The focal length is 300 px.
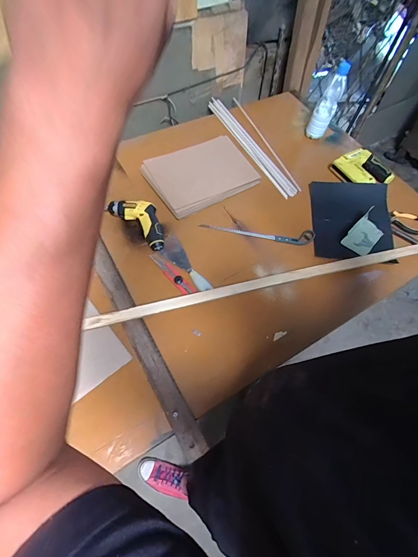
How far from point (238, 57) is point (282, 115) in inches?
9.71

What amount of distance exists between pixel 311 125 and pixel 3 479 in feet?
3.861

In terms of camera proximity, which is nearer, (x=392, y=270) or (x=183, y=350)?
(x=183, y=350)

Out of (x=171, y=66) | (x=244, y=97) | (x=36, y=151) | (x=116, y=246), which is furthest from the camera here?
(x=244, y=97)

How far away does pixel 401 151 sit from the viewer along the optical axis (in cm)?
217.8

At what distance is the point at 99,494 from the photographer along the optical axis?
175mm

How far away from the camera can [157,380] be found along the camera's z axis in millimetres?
638

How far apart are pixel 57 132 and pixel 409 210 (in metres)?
1.068

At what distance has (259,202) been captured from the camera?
98.6cm

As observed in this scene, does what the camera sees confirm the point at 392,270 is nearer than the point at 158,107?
Yes

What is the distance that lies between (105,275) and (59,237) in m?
0.611

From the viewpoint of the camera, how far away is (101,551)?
0.148 meters

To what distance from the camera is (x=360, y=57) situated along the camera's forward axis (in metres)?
1.805

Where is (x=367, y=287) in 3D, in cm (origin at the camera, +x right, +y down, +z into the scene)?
(43.3, 2.5, 82.5)

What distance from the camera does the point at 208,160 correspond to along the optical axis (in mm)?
902

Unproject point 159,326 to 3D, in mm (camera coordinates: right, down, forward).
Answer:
(-114, 111, 701)

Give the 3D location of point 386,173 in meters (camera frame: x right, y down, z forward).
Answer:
(0.567, -0.335, 0.966)

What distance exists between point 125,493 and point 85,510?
1.13 inches

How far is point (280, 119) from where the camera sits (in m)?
1.117

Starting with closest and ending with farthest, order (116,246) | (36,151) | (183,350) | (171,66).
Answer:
(36,151) → (183,350) → (116,246) → (171,66)

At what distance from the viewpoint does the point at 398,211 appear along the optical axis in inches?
36.10

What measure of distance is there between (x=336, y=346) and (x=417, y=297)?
1.923 ft

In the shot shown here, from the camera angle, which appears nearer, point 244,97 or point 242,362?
point 242,362
